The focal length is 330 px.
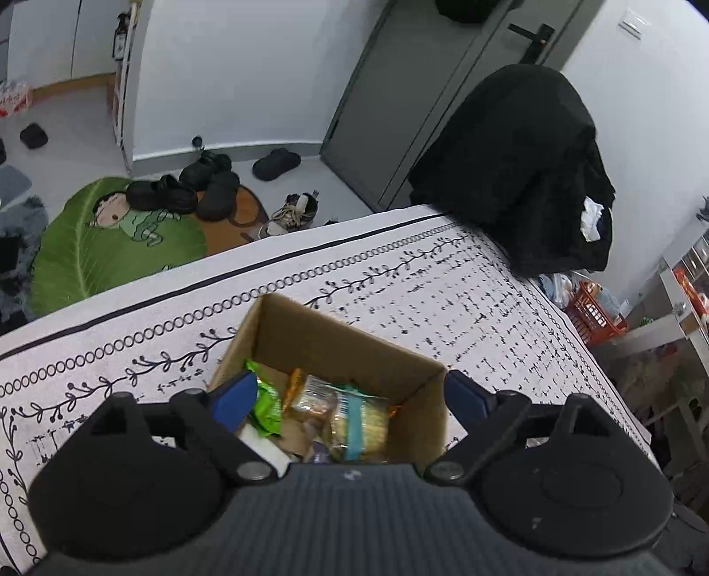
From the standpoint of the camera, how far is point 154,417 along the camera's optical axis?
0.081 meters

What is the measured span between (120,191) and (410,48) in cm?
118.0

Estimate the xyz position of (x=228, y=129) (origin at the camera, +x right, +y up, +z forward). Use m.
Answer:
(-0.472, 0.639, 1.094)

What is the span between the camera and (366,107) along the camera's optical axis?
1.239 meters

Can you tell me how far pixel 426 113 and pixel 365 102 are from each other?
31.9cm

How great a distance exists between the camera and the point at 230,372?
0.196 meters

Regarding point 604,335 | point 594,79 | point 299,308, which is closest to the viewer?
point 299,308

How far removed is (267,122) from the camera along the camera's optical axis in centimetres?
118.2

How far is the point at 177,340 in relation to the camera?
26.4cm

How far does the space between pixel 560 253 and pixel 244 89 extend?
1.134 meters

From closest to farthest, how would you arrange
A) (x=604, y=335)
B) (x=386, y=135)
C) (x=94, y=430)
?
(x=94, y=430) < (x=604, y=335) < (x=386, y=135)

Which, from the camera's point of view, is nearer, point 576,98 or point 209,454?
point 209,454

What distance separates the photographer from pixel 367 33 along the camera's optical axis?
1.055 meters

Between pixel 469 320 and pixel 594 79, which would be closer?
pixel 469 320

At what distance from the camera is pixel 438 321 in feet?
1.302

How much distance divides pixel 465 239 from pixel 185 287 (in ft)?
1.457

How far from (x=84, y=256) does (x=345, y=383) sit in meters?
0.878

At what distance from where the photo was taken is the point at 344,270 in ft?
1.285

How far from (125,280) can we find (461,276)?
2.596ft

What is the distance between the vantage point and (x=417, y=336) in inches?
14.54

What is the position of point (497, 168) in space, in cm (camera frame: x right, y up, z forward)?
(24.1, 20.9, 47.7)

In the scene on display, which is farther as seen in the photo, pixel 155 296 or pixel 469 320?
pixel 469 320

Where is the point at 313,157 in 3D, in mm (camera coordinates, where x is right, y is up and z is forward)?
(-180, 660, 1482)
